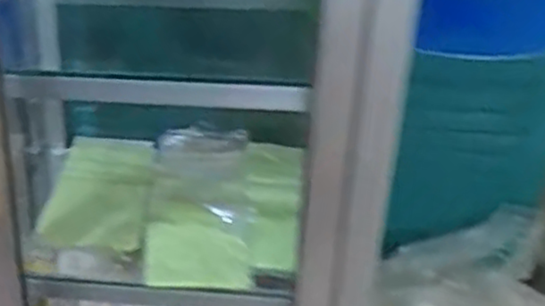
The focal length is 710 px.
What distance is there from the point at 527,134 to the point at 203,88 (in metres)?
0.549

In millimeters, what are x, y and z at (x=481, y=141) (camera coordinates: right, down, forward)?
(258, -17, 956)

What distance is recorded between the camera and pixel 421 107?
0.900 meters

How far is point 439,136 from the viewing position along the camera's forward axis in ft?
3.073

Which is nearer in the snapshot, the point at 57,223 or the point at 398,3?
the point at 398,3

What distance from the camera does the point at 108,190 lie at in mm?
731

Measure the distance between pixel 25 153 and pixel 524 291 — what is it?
619 millimetres

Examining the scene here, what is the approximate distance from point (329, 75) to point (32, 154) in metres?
0.475

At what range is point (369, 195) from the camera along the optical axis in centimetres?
56.9

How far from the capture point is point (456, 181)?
99.2cm

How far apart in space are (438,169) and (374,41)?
50.0cm

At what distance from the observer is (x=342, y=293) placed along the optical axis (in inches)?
24.27

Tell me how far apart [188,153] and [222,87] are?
0.295 m

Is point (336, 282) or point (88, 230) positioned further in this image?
point (88, 230)

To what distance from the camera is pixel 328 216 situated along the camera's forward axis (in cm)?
57.9

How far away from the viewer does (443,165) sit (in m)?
0.970

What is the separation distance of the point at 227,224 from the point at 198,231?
0.096 ft

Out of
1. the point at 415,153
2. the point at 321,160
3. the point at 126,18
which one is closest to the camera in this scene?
the point at 321,160

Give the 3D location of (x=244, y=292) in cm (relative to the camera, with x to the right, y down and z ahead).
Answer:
(-2.7, 12.4, 65.3)

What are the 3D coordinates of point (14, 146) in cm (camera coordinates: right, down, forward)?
(-31.0, -0.6, 82.6)

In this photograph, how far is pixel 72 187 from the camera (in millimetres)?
742

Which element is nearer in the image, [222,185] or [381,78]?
[381,78]

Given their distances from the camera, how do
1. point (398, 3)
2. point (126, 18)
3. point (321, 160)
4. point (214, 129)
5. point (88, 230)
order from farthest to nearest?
point (214, 129) > point (126, 18) > point (88, 230) > point (321, 160) > point (398, 3)
